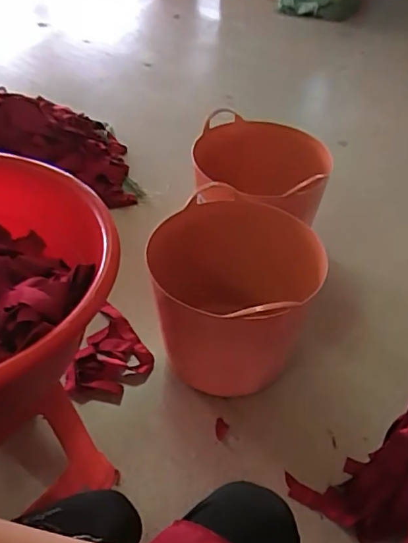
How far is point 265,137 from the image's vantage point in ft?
5.501

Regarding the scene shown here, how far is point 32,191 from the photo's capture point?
0.932 metres

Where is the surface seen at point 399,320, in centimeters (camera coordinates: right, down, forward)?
(63.6, 16.3, 159.9)

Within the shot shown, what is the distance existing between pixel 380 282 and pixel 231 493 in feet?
4.180

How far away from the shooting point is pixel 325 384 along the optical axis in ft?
4.326

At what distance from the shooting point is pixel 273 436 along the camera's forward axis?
1.245 m

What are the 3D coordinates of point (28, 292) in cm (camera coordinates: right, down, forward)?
(-22.8, 3.1, 66.4)

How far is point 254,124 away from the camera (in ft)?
5.562

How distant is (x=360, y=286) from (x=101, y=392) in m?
0.914

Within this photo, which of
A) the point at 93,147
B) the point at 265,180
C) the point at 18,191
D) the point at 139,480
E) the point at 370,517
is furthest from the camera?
the point at 93,147

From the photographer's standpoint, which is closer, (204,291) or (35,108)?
(204,291)

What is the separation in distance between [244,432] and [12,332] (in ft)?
2.567

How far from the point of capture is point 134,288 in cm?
191.7

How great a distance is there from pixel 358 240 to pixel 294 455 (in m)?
0.835

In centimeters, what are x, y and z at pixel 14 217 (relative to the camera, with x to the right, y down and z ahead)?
(-34.4, -9.2, 95.0)

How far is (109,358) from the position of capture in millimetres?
1405

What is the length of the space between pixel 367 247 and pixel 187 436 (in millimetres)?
914

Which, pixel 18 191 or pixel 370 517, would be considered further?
pixel 370 517

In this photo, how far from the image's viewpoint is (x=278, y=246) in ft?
4.149

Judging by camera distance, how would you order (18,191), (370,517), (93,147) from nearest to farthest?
(18,191), (370,517), (93,147)

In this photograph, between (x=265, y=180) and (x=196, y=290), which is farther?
(x=265, y=180)

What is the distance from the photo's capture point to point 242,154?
5.697ft

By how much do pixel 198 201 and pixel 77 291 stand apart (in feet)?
2.423
